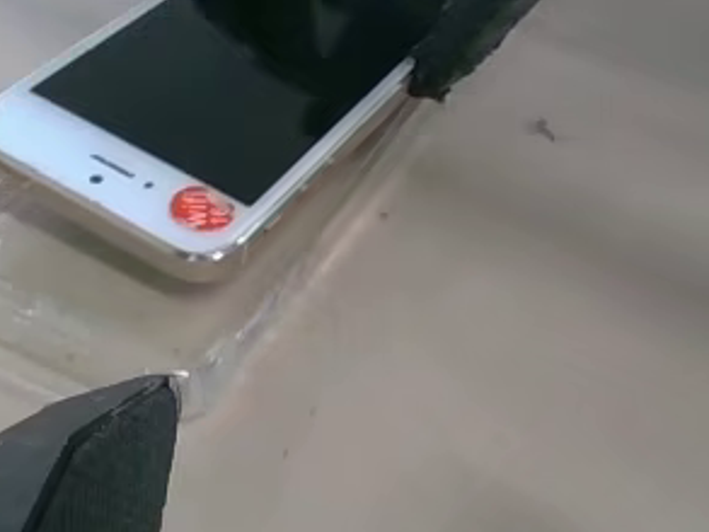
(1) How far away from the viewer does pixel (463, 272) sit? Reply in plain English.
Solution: The distance between the lens and pixel (463, 272) is 18.3 cm.
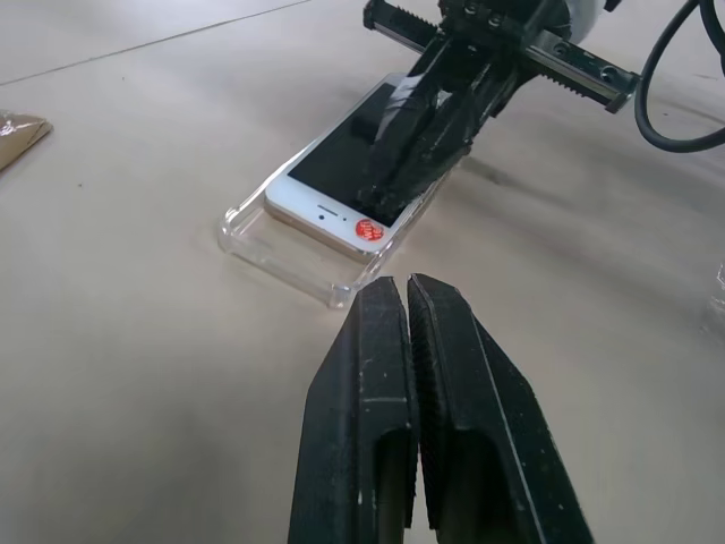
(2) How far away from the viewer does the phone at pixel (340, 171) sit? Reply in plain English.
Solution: The distance between the lens and the phone at pixel (340, 171) is 19.5 cm.
